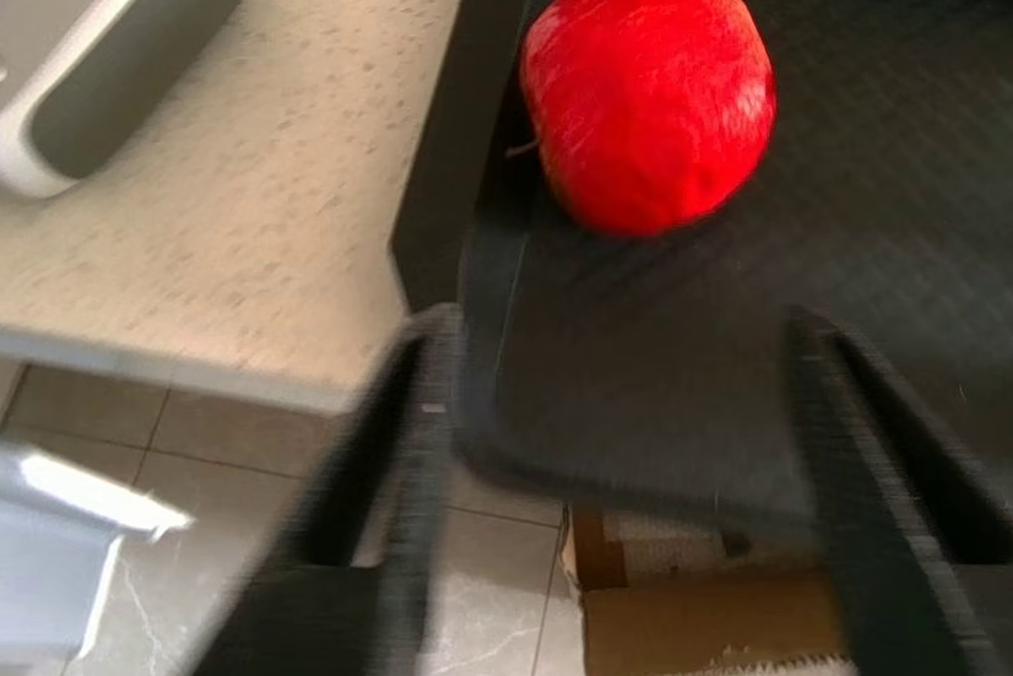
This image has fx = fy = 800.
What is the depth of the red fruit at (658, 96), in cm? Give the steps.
Physical size: about 7.2 cm
Edge pixels: (532, 133), (770, 65)
Size in the image = sqrt((770 - 532)^2 + (133 - 65)^2) = 248 px
Distance = focal length * physical size / size in the image = 800 * 7.2 / 248 = 23.2 cm
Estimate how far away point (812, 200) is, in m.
0.283
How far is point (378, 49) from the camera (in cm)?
32.6
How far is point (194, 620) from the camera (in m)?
1.063
